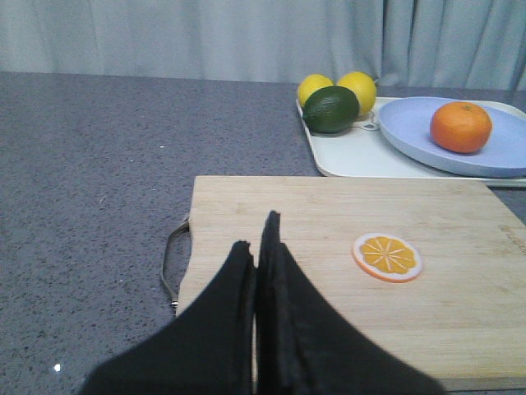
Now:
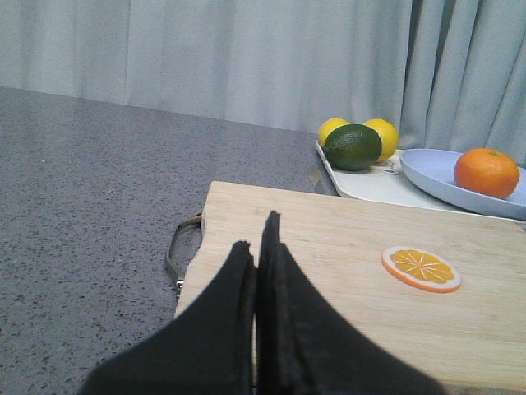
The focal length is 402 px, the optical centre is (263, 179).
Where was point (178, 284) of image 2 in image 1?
[173, 303]
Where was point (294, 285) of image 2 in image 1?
on the gripper
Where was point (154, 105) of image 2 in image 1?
[131, 72]
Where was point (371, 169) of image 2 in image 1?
[351, 127]
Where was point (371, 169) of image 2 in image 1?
[351, 128]
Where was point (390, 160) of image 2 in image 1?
[372, 111]
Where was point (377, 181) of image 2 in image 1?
[356, 144]
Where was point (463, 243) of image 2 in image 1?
[429, 218]
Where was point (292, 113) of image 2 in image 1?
[273, 64]
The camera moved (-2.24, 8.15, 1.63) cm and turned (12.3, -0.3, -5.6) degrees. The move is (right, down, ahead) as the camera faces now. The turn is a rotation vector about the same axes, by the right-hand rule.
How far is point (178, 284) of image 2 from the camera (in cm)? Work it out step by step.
In image 1: (173, 303)
Lens distortion: small
Without the rotation = (173, 303) rotated by (-12.3, 0.3, 5.6) degrees = (150, 395)
Parallax in y = 395 - 284 = 111 px
Pixels from centre = 395 - 179 = 216 px
Depth = (focal length * move down - pixels from centre * move ahead) / parallax = (402 * 8.15 - 216 * 1.63) / 111 = (3276.3 - 352.08) / 111 = 2924.22 / 111 = 26.3 cm
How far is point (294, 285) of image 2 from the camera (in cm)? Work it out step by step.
In image 1: it moves with the camera, so can't triangulate
Estimated depth ≈ 9.3 cm
